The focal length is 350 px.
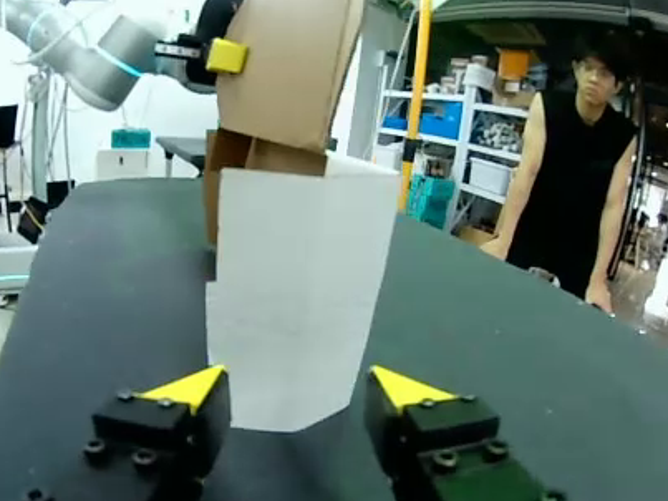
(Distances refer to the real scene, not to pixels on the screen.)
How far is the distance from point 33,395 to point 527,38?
4.326 meters

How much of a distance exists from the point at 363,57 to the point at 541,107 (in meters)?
2.880

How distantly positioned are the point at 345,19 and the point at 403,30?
4272mm

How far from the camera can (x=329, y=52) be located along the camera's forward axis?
0.412ft

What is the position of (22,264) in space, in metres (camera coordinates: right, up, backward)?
(-1.408, -0.083, -1.108)

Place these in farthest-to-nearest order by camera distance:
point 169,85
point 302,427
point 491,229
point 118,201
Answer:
1. point 491,229
2. point 169,85
3. point 118,201
4. point 302,427

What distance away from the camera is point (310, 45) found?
13.8 centimetres

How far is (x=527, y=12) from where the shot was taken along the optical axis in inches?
92.66

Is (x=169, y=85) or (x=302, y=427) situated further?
(x=169, y=85)

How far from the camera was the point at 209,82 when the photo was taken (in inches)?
12.48

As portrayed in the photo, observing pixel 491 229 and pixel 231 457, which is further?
pixel 491 229

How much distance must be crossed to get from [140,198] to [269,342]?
531 mm

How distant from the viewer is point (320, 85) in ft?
0.430

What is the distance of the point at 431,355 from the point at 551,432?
0.394 feet

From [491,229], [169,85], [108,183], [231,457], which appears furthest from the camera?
[491,229]

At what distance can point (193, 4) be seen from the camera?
237.3cm

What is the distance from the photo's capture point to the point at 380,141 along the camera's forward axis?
143.44 inches

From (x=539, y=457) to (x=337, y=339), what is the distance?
16.1 cm

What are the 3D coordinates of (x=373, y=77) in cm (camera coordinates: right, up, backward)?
(48.2, 190.9, -350.7)

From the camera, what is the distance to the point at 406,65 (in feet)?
11.638

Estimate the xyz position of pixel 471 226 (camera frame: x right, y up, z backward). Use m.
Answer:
(1.274, 0.210, -3.027)

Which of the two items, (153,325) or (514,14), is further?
(514,14)

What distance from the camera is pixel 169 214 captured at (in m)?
0.488
